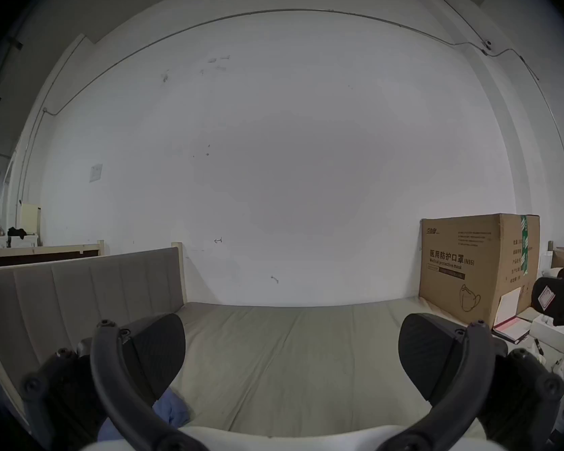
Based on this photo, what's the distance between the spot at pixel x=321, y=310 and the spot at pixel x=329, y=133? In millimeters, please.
About 1035 millimeters, straight-line.
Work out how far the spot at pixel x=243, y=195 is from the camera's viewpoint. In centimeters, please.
Close to 110 centimeters.
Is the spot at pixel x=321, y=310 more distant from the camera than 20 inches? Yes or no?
Yes.
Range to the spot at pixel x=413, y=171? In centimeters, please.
Close to 101 centimeters.
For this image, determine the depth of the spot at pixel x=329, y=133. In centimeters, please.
107 centimeters from the camera.
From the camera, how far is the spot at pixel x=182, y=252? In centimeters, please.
I'd estimate 112 centimeters.
